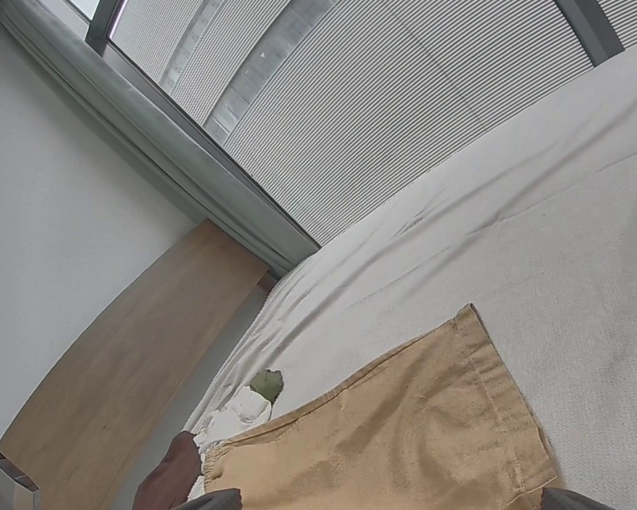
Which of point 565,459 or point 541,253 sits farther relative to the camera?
point 541,253

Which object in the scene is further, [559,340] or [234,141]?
[234,141]

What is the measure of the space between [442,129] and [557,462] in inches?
46.75

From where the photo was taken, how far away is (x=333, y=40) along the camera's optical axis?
1.126 meters

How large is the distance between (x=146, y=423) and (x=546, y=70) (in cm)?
177.0

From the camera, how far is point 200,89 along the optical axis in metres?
1.436

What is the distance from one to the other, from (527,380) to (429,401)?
93 millimetres

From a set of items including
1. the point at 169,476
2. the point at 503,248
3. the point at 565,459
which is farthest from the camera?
the point at 169,476

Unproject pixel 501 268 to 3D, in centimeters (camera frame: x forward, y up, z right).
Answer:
(32.8, -0.8, 20.5)

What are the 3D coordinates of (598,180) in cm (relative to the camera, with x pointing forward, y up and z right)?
(30.0, 11.0, 32.5)

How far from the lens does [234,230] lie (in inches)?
60.57

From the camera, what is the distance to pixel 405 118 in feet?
3.805

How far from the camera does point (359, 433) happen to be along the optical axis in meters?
0.293

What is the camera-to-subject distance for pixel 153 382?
104.0 cm

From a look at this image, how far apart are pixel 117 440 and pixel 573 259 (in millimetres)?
1232

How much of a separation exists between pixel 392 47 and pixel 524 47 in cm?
44.4

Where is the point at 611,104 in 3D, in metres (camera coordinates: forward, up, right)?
(0.419, 0.309, 0.496)

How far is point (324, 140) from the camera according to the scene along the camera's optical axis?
1.331 meters

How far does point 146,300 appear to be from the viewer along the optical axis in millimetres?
1201

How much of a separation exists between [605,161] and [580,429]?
365mm

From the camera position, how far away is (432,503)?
0.168 m

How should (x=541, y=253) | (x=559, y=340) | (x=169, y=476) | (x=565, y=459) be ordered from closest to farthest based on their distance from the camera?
(x=565, y=459)
(x=559, y=340)
(x=541, y=253)
(x=169, y=476)
